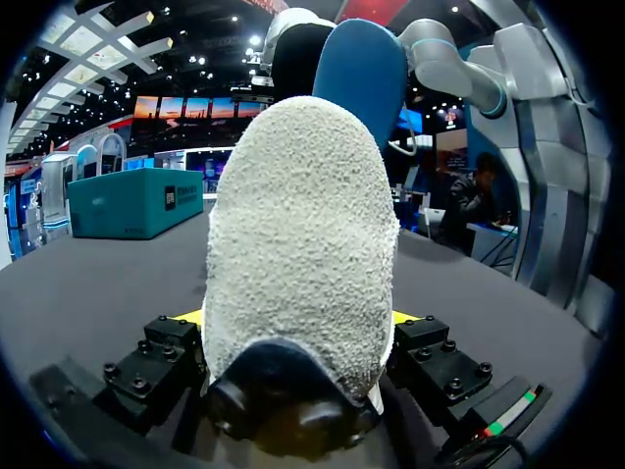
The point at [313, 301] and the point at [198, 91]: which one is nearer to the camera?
Measured from the camera, the closer of the point at [313, 301] and the point at [198, 91] is the point at [313, 301].

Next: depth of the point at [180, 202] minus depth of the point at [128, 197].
Compared with the point at [128, 197], the point at [180, 202] is farther from the lens by 17.5 centimetres.

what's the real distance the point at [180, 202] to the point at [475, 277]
A string stretched from the point at [180, 202] to the point at [475, 277] would measure 63.8 centimetres.

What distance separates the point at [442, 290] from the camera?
Seen from the camera, the point at [442, 290] lies at a depth of 20.2 centimetres.

